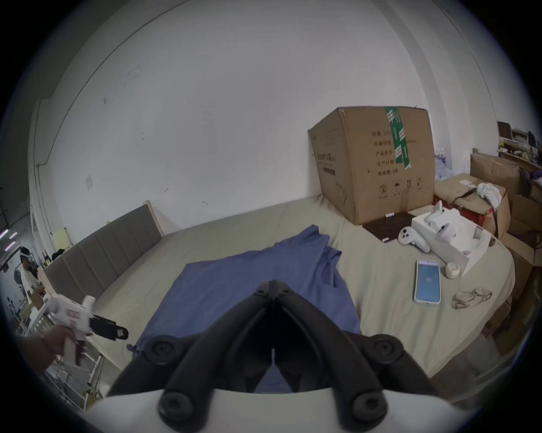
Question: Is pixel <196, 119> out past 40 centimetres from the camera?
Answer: yes

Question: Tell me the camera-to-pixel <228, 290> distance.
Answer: 47.0 centimetres

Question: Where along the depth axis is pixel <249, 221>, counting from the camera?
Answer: 103.5 centimetres

